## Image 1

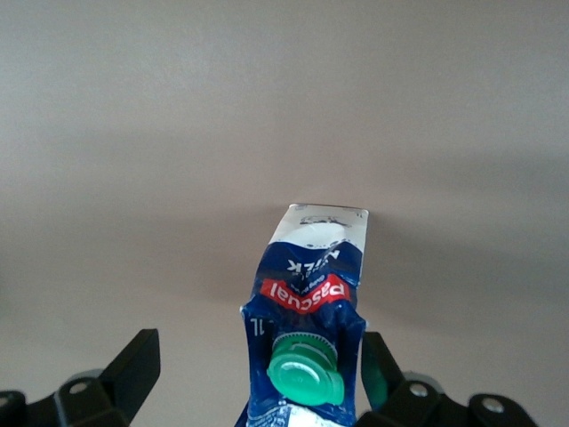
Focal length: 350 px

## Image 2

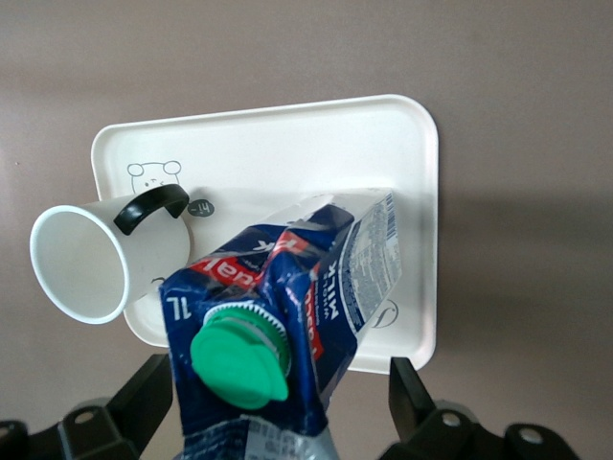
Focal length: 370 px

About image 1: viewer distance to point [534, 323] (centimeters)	32.5
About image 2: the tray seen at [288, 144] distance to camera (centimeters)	29.7
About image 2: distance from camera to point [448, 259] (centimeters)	28.4
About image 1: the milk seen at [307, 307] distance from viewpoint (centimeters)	17.4
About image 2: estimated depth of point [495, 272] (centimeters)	27.6
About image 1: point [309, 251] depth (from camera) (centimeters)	22.4
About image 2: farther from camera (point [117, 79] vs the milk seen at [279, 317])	point [117, 79]
